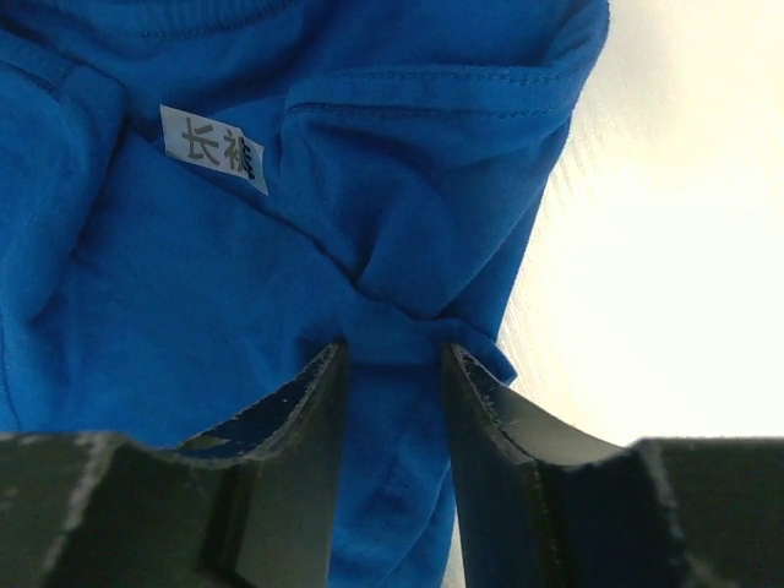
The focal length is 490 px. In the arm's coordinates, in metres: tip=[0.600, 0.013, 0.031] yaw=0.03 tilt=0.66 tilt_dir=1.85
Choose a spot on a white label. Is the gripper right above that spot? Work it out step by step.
White label: at (214, 147)
Spot straight below the gripper: (392, 342)
Offset right in the image ≈ -0.061 m
Offset up in the image ≈ 0.060 m
Image right, in the arm's axes = (cos(yaw), sin(yaw)) = (cos(0.03), sin(0.03)) = (1.000, 0.030)
Image up, in the arm's axes = (-sin(yaw), cos(yaw)) = (-0.030, 1.000)
Move = offset right × image right + offset up × image up = -0.061 × (1.000, 0.030) + 0.060 × (-0.030, 1.000) = (-0.063, 0.058) m
New position = tip + move = (0.600, 0.013) + (-0.063, 0.058) = (0.537, 0.071) m
Distance to move = √((-0.063)² + 0.058²) = 0.086 m
Lined up (within 0.02 m)? 0.086 ≥ 0.02, so no
